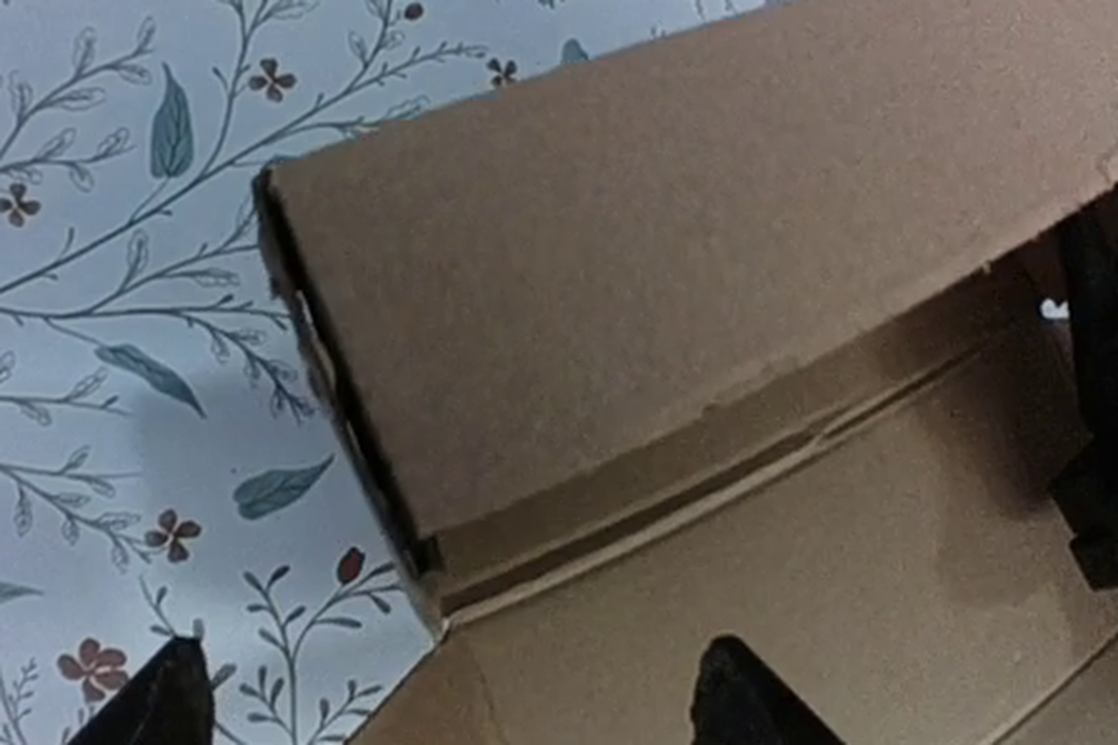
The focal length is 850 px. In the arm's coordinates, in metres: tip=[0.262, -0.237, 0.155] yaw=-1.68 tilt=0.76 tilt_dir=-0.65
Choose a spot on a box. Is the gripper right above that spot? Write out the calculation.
Box: at (686, 358)
Going straight down, the gripper lands at: (216, 527)
Offset right in the picture ≈ 0.017 m
Offset up in the picture ≈ 0.039 m
Picture right, in the arm's axes = (cos(yaw), sin(yaw)) = (cos(-1.68), sin(-1.68)) = (-0.109, -0.994)
Picture up, in the arm's axes = (-sin(yaw), cos(yaw)) = (0.994, -0.109)
Move = offset right * picture right + offset up * picture up = 0.017 * (-0.109, -0.994) + 0.039 * (0.994, -0.109) = (0.037, -0.021) m
Goal = tip + move = (0.262, -0.237) + (0.037, -0.021) = (0.299, -0.258) m
Distance to move = sqrt(0.037^2 + (-0.021)^2) = 0.043 m
Lined up (within 0.02 m)? 0.043 >= 0.02, so no
